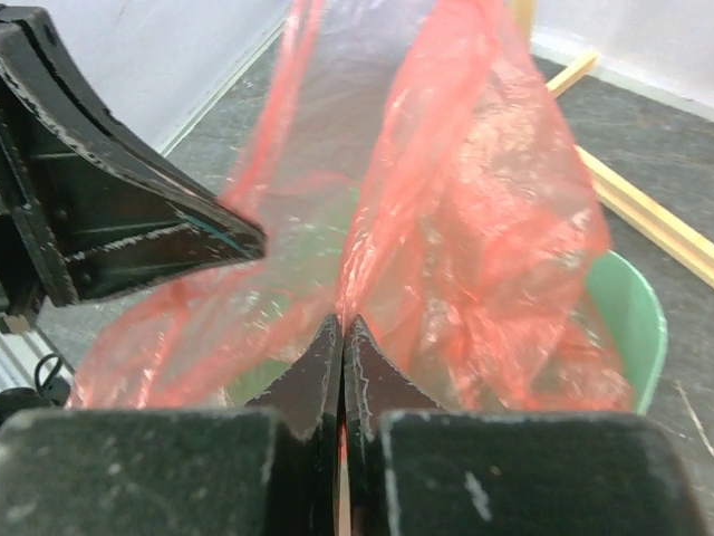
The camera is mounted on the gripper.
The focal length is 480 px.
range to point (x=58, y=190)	6.6in.
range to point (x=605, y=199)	21.0in.
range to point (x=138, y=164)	7.0in.
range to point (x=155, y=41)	27.7in.
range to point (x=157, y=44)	27.9in.
